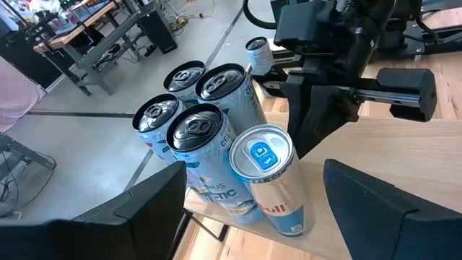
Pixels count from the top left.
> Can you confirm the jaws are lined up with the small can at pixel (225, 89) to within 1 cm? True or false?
false
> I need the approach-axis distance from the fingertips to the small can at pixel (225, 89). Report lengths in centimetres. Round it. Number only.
12
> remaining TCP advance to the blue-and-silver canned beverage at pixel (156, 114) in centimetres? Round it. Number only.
13
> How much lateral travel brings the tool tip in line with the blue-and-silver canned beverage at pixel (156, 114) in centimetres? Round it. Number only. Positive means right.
-9
